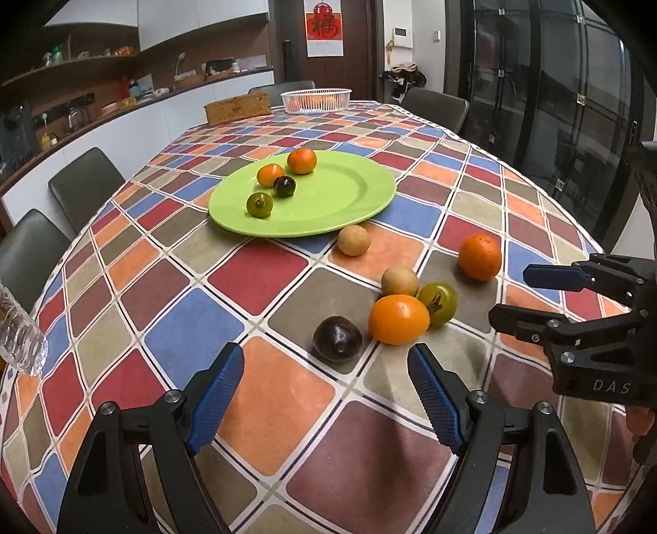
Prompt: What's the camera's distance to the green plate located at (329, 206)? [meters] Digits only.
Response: 0.266

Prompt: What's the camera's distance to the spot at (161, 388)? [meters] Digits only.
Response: 0.135

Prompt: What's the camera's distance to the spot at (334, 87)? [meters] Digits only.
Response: 1.881

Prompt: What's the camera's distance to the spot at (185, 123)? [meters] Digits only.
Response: 1.491

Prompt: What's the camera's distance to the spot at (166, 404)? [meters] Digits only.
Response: 0.067

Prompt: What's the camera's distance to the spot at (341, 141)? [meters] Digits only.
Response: 0.458

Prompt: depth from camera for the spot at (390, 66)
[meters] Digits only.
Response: 1.608

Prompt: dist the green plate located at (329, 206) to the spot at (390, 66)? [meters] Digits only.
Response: 2.333

